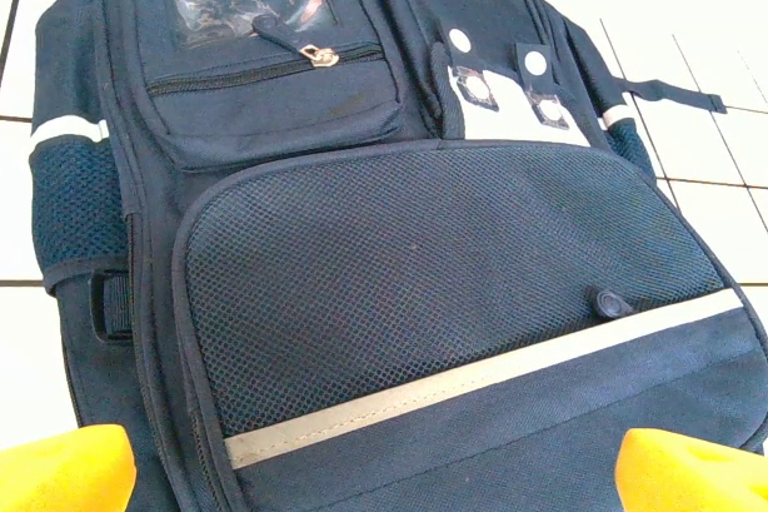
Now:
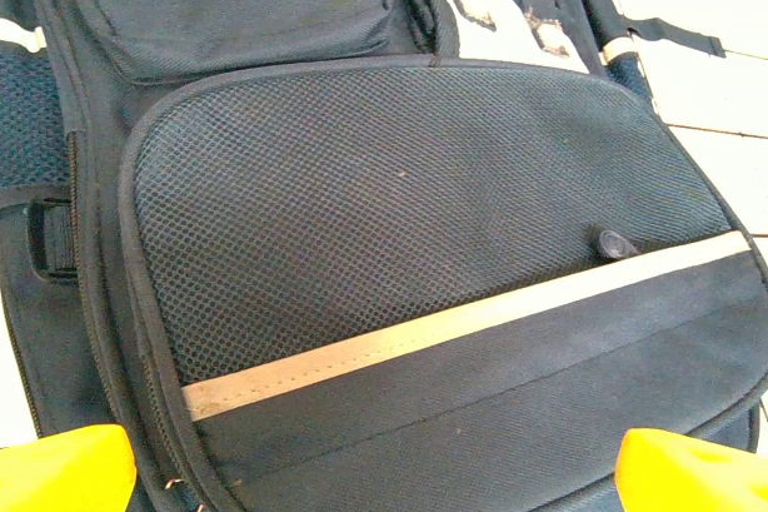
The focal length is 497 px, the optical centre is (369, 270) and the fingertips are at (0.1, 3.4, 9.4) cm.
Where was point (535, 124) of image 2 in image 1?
[535, 195]
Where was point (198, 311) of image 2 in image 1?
[238, 371]
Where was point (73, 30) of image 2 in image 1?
[133, 128]
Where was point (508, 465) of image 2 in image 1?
[513, 511]
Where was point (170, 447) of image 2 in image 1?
[214, 492]
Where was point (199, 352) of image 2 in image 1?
[239, 408]
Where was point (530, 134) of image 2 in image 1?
[530, 205]
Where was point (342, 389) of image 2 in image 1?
[361, 441]
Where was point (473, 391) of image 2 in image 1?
[479, 442]
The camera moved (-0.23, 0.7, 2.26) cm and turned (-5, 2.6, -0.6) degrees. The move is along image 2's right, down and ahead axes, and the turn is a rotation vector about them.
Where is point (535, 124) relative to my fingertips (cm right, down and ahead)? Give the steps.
Same point in image 1: (535, 195)
Lens distortion: small
Without the rotation = (535, 195) rotated by (5, -2.6, 0.6) degrees = (514, 153)
Shift in y = 153 - 124 = 29 px
Pixels from centre = 153 - 270 = -117 px
Depth = (focal length * move down - pixels from centre * move ahead) / shift = (497 * 0.7 - (-117) * 2.26) / 29 = (347.9 - (-264.42)) / 29 = 612.32 / 29 = 21.1 cm
Right of the camera = (x - centre x) * depth / focal length = (535 - 369) * 21.1 / 497 = 7.0 cm
Down from the camera = (y - centre y) * depth / focal length = (124 - 270) * 21.1 / 497 = -6.2 cm
Offset = (right, down, depth) - fingertips = (7.0, -6.2, 21.1) - (0.1, 3.4, 9.4) = (6.9, -9.6, 11.7) cm
If I closed now, would that point be between the fingertips? no
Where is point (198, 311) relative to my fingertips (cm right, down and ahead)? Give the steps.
Same point in image 1: (238, 371)
Lens distortion: small
Without the rotation = (238, 371) rotated by (5, -2.6, 0.6) degrees = (215, 326)
Shift in x = 215 - 198 = 17 px
Pixels from centre = 215 - 369 = -154 px
Depth = (focal length * move right - pixels from centre * move ahead) / shift = (497 * (-0.23) - (-154) * 2.26) / 17 = (-114.31 - (-348.04)) / 17 = 233.73 / 17 = 13.7 cm
Right of the camera = (x - centre x) * depth / focal length = (198 - 369) * 13.7 / 497 = -4.7 cm
Down from the camera = (y - centre y) * depth / focal length = (311 - 270) * 13.7 / 497 = 1.1 cm
Offset = (right, down, depth) - fingertips = (-4.7, 1.1, 13.7) - (0.1, 3.4, 9.4) = (-4.8, -2.3, 4.3) cm
If I closed now, would that point be between the fingertips? no
